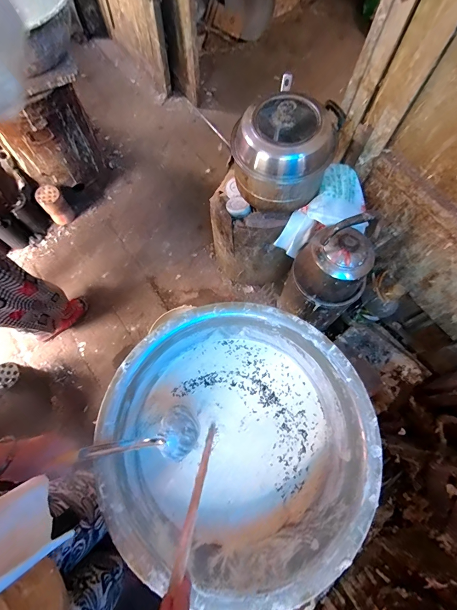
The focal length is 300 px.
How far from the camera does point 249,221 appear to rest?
0.947 metres

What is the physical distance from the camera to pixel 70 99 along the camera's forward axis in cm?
113.8

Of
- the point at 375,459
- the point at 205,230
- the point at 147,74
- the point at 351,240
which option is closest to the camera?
the point at 375,459

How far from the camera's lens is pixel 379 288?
3.264ft

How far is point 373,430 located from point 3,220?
1.533 m

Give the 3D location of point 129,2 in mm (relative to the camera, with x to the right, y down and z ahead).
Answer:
(-555, -1696, 1680)

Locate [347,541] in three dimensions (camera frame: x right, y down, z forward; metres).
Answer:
(0.195, 0.387, 0.490)

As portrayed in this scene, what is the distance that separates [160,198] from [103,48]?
4.595 feet

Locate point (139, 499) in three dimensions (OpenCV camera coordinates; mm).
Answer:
(-167, 366, 564)

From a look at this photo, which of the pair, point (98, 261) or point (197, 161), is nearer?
point (98, 261)

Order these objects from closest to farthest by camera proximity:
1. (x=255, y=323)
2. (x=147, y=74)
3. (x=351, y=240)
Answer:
(x=255, y=323) → (x=351, y=240) → (x=147, y=74)

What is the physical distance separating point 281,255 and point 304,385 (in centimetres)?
55.9

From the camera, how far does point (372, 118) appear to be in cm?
90.0

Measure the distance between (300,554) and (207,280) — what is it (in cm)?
103.6

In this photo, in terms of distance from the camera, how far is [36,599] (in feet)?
1.203

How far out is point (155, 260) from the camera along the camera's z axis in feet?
4.624

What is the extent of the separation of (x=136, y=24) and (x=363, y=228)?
186.7cm

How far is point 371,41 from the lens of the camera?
2.544 ft

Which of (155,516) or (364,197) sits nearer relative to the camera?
(155,516)

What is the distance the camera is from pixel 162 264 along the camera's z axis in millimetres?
1400

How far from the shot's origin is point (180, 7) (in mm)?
1413

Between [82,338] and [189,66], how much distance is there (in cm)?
154.7
